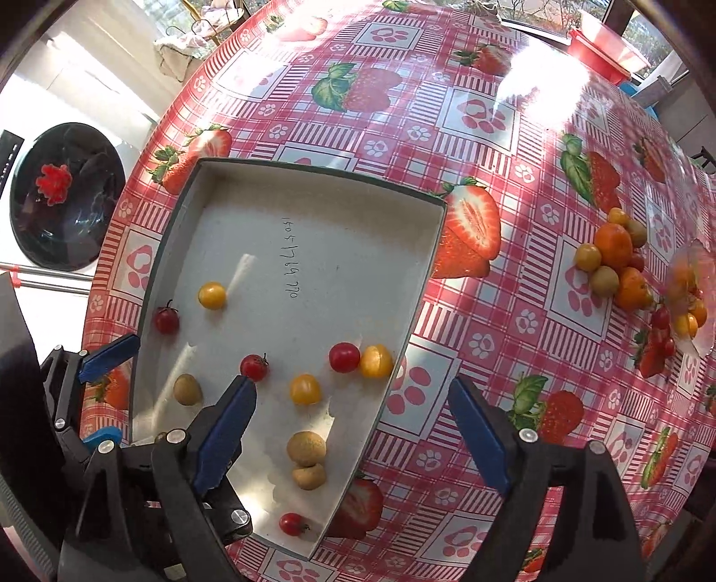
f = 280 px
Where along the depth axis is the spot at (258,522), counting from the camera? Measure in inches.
6.9
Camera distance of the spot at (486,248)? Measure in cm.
18.5
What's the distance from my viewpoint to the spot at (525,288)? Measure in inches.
7.0
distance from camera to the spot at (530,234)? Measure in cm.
17.9
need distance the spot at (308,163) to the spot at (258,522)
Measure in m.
0.318
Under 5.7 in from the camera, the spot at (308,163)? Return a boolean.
false
